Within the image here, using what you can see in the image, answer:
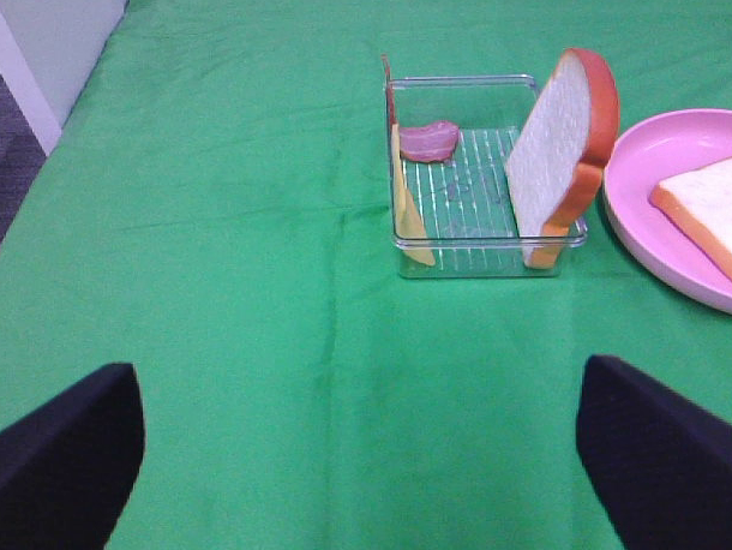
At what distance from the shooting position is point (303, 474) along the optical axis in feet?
1.181

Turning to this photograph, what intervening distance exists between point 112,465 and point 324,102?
0.511m

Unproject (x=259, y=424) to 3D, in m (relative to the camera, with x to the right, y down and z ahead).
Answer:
(-0.067, 0.094, 0.378)

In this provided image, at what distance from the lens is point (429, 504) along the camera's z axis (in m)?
0.349

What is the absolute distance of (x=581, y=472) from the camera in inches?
14.15

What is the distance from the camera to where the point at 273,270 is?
1.480ft

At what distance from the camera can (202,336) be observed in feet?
1.366

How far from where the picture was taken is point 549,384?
39.3 cm

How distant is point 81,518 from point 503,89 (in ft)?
1.651

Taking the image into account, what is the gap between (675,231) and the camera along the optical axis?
18.35 inches

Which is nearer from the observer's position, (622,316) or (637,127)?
(622,316)

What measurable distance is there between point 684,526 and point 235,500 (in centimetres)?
30.4

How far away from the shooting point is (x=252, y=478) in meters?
0.359

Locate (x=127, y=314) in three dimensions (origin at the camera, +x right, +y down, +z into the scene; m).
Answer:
(-0.171, 0.028, 0.428)

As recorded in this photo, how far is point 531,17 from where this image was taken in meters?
0.667

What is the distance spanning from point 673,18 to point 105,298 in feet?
2.157

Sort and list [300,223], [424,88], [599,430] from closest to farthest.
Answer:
[599,430]
[300,223]
[424,88]

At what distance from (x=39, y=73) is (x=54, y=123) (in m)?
0.047

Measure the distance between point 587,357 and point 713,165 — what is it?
0.663ft

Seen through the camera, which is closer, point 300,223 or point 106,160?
point 300,223

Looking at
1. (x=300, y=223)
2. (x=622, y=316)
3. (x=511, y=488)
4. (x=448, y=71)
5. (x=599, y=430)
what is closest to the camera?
(x=599, y=430)

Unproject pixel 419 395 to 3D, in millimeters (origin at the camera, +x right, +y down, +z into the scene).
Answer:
(35, 78, 389)
